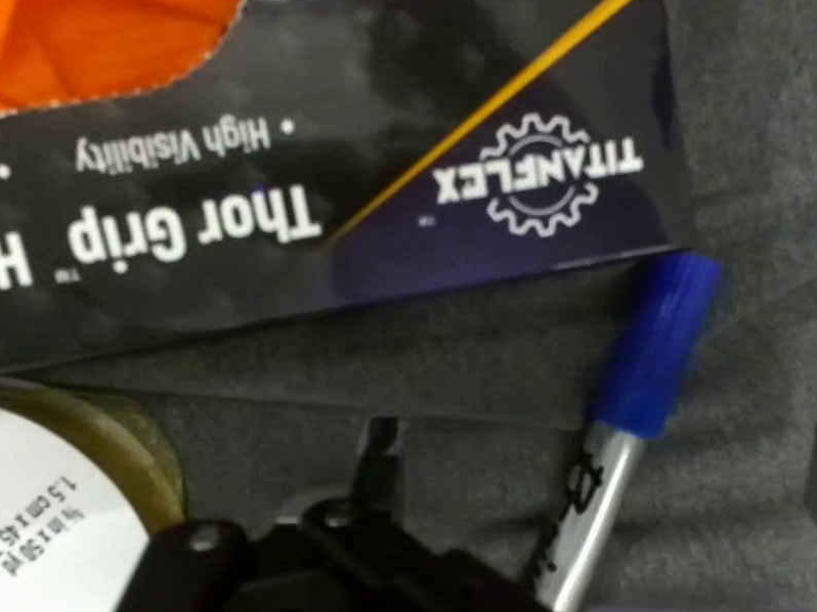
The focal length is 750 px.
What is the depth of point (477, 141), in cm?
13.0
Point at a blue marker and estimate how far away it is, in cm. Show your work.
Position in the image: (656, 347)
Opposite edges: (587, 418), (647, 442)
Size in the image = √((647 − 587)² + (442 − 418)²) = 65 px
Real size ≈ 1.6 cm
Depth = focal length × real size ÷ size in the image = 750 × 1.6 ÷ 65 = 18.5 cm
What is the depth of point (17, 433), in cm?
16.5
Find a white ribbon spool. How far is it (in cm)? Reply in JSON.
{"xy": [27, 506], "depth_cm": 16.8}
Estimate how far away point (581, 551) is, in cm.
19.2
